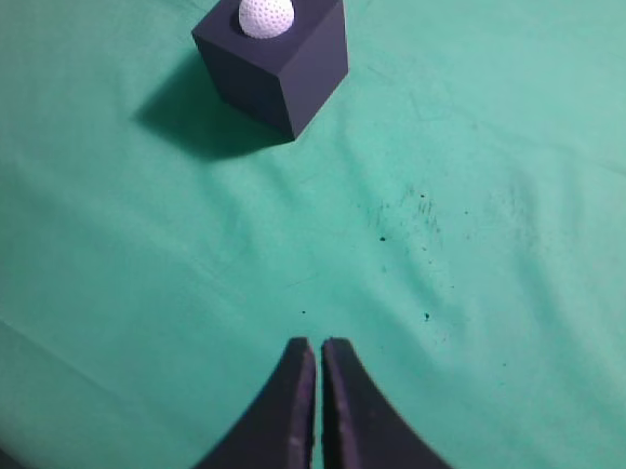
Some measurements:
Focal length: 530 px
**Question:** Check whether the distance from the camera to point <213, 300> exceeds 0.6 m. Write 1 for yes and 0 for no.
**Answer:** 0

**Question:** Check whether the distance from the camera to point <129, 69> exceeds 1 m. Write 1 for yes and 0 for no.
**Answer:** 0

**Question:** Check whether the distance from the camera to point <622, 97> exceeds 0.2 m. Write 1 for yes and 0 for no.
**Answer:** 1

**Question:** Check whether the distance from the camera to point <617, 130> exceeds 0.66 m. Write 1 for yes and 0 for no.
**Answer:** 0

**Question:** Check whether the distance from the camera to point <8, 240> exceeds 0.31 m. Write 1 for yes and 0 for no.
**Answer:** 1

**Question:** Check whether the distance from the camera to point <457, 0> exceeds 0.9 m. Write 1 for yes and 0 for no.
**Answer:** 0

**Question:** Is the separation between point <396, 153> and the camera under 0.2 m? Write 1 for yes and 0 for no.
**Answer:** 0

**Question:** Quick check: how far is point <396, 153> from point <8, 240>? Measure in m. Reply in plain English.
**Answer:** That's roughly 0.322 m.

